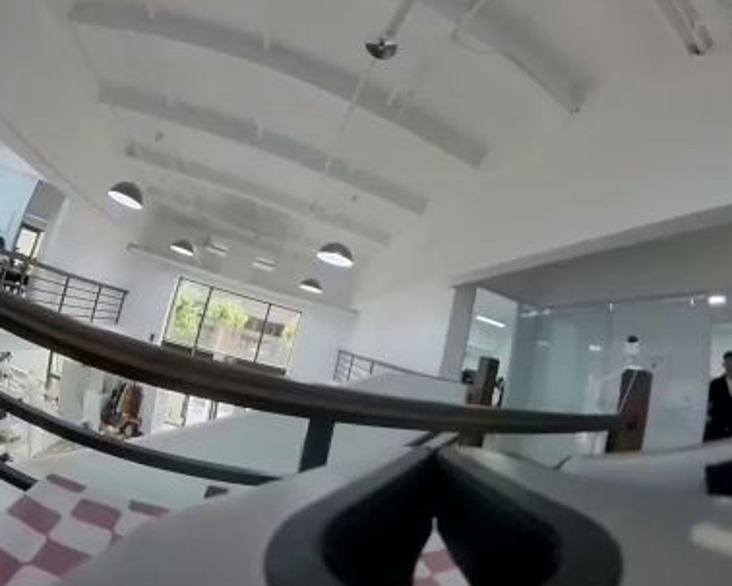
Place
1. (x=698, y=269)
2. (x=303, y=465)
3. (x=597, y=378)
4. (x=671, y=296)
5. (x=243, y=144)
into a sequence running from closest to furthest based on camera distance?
1. (x=303, y=465)
2. (x=698, y=269)
3. (x=671, y=296)
4. (x=597, y=378)
5. (x=243, y=144)

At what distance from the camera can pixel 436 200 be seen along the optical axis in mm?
4152

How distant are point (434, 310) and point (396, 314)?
1.061 m

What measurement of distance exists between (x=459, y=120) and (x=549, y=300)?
9.373ft

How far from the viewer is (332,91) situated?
272.3 centimetres

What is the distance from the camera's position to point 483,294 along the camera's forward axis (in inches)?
163.20

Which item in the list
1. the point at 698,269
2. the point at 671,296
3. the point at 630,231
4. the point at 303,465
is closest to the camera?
the point at 303,465

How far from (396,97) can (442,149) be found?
76.9 cm

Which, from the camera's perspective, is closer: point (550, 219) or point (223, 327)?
point (550, 219)

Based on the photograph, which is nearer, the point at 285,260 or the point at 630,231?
the point at 630,231

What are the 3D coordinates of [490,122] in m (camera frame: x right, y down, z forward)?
(1.260, -1.849, 2.696)

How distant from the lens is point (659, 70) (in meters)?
1.165

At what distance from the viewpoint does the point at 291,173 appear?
13.788 feet

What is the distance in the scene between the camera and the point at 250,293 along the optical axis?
18.134ft

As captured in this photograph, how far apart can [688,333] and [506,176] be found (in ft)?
8.958

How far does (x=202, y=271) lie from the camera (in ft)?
17.978

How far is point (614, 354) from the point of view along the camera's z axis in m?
2.806

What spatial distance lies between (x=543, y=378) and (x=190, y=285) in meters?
6.375

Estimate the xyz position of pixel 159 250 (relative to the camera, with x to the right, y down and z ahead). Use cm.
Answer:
(-398.6, -82.4, 527.3)

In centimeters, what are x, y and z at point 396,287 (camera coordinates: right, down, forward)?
(49.0, -9.8, 483.5)

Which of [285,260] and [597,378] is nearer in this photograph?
[597,378]

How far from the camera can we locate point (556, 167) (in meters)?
2.075

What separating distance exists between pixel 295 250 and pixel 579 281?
16.140ft
